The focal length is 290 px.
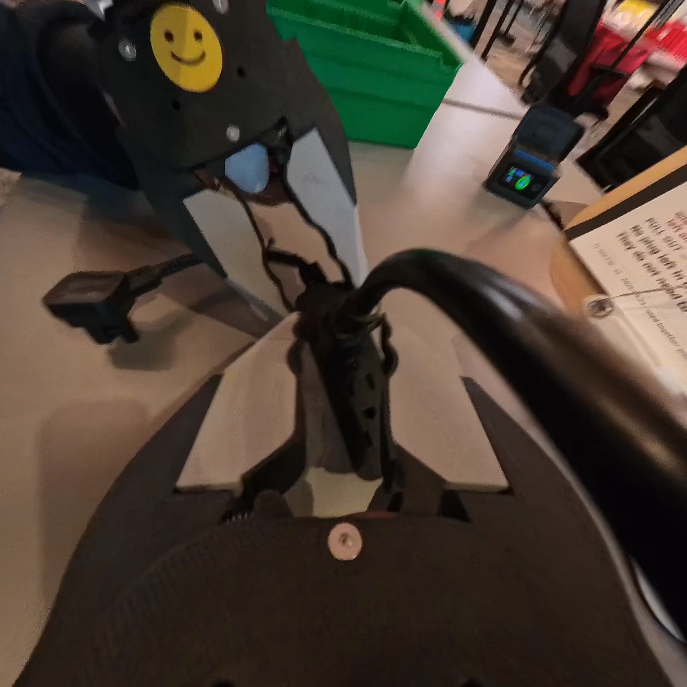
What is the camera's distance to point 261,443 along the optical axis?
0.071 meters

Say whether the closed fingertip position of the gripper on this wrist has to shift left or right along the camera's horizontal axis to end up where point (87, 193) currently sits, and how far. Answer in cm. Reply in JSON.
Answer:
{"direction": "left", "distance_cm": 21.3}

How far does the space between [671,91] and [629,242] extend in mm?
2162

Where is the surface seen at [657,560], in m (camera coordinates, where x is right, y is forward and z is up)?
(0.032, 0.030, -0.022)

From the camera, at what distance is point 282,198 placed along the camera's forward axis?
186 mm

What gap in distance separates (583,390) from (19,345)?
0.262 metres

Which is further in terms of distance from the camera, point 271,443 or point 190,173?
point 190,173

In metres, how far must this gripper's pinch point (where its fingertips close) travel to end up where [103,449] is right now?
0.149

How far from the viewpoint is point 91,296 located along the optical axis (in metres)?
0.152

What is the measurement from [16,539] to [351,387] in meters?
0.172

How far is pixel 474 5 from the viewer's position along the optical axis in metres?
3.425

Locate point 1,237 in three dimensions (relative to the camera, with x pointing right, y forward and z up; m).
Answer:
(-0.241, 0.203, 0.075)

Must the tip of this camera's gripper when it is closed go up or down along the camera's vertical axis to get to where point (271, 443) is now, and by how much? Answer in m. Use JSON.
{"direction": "down", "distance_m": 0.039}

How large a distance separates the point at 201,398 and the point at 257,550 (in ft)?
0.160

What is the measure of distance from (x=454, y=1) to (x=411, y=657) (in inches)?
212.83

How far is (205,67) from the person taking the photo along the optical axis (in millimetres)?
118

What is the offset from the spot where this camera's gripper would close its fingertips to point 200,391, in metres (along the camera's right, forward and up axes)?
(-0.043, -0.066, -0.029)

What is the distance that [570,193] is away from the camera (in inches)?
18.20

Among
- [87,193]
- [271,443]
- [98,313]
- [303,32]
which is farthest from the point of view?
[303,32]

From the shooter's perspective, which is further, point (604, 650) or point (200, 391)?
point (200, 391)

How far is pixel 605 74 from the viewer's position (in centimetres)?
155.5

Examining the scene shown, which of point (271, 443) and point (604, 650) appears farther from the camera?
point (271, 443)

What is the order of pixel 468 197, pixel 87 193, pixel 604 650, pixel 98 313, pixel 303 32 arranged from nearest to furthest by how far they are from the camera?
pixel 604 650, pixel 98 313, pixel 87 193, pixel 303 32, pixel 468 197

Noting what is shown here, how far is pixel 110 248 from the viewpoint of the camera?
0.220 m

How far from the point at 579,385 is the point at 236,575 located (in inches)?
2.20

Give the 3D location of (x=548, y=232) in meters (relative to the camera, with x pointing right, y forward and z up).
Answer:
(0.275, 0.386, 0.149)

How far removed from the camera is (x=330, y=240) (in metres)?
0.163
